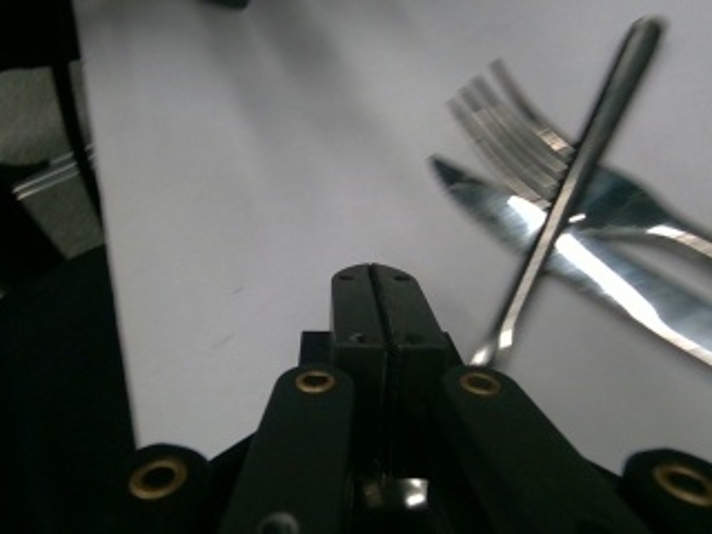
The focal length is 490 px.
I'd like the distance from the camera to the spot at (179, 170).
17.5 cm
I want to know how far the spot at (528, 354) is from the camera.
12.4 cm
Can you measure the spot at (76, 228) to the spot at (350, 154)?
104.3 cm
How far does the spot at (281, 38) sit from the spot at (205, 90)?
3.9 cm
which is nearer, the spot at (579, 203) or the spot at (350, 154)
the spot at (579, 203)
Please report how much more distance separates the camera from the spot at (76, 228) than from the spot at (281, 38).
81.0 cm
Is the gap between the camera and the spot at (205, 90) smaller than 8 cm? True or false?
false
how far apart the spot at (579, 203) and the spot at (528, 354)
4.8 cm
